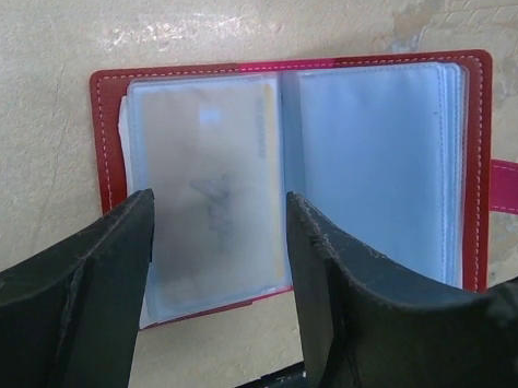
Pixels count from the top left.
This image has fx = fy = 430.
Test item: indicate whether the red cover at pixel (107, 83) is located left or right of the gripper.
Left, as far as I can tell.
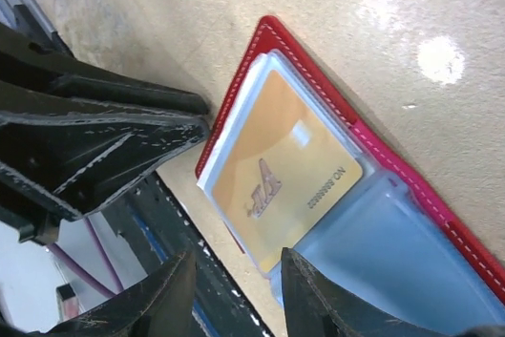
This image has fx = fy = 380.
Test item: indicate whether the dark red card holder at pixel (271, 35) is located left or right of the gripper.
Right, as far as I can tell.
